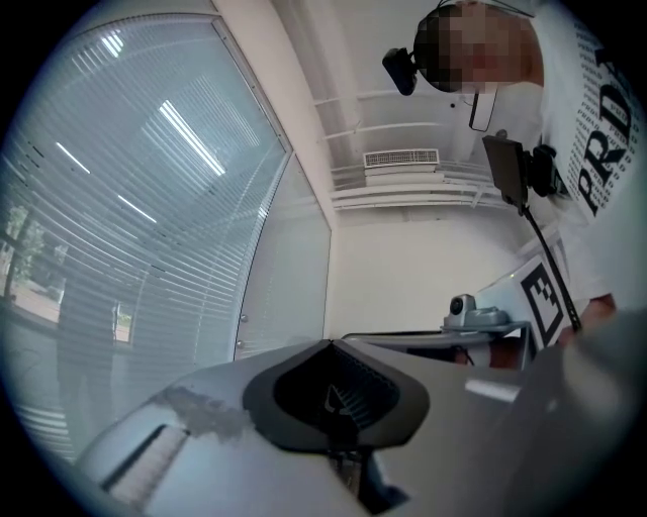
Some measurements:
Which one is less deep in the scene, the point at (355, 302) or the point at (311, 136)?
the point at (311, 136)

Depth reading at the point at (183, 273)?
1.2 feet

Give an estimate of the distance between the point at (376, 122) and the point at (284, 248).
6.4 feet

